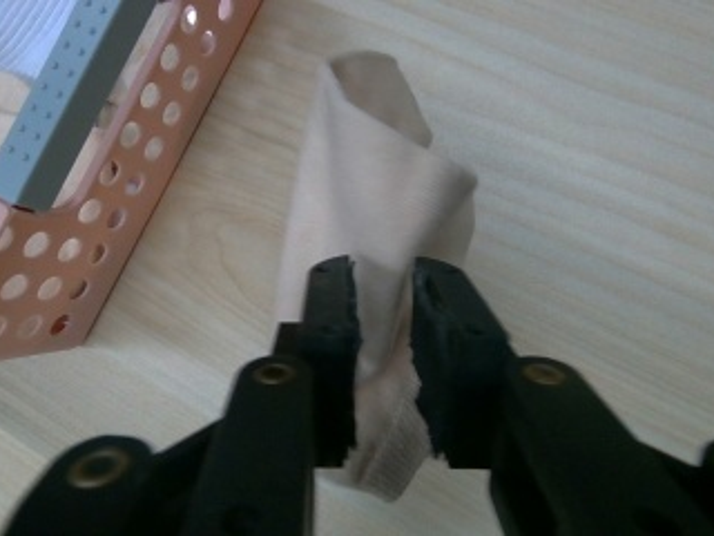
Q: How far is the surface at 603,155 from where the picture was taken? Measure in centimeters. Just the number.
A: 18.0
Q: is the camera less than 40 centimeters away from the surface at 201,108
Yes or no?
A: Yes.
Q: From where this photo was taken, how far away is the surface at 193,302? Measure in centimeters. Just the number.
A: 19.5
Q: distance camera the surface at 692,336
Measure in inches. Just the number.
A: 6.7
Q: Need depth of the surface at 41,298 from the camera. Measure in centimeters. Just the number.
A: 16.0
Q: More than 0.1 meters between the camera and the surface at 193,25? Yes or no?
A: Yes.
